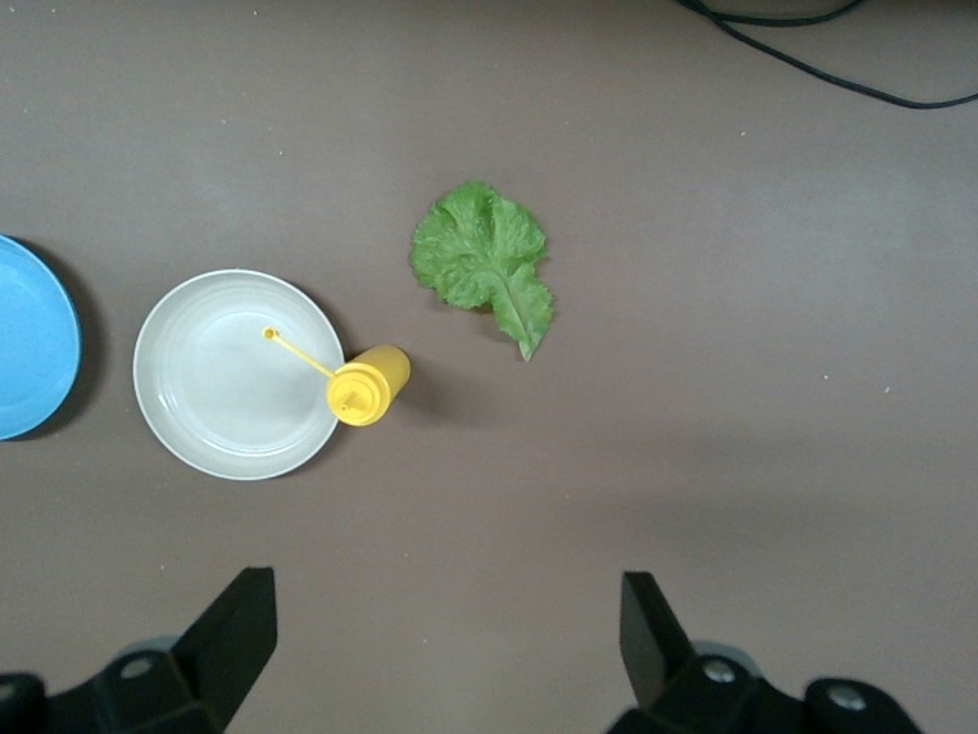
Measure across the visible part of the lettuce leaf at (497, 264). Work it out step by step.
Actual size: about 14.3 cm
Endpoints: (429, 214), (552, 304)
Size in pixels = sqrt((552 - 429)^2 + (304 - 214)^2) = 152 px
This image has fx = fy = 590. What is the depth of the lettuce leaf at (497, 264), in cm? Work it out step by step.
Depth = focal length * actual size / size in pixels = 590 * 14.3 / 152 = 55.5 cm
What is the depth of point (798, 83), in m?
0.547
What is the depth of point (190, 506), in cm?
59.1
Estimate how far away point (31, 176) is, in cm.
54.5
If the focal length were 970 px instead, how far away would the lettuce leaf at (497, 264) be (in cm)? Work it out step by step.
Depth = focal length * actual size / size in pixels = 970 * 14.3 / 152 = 91.3 cm
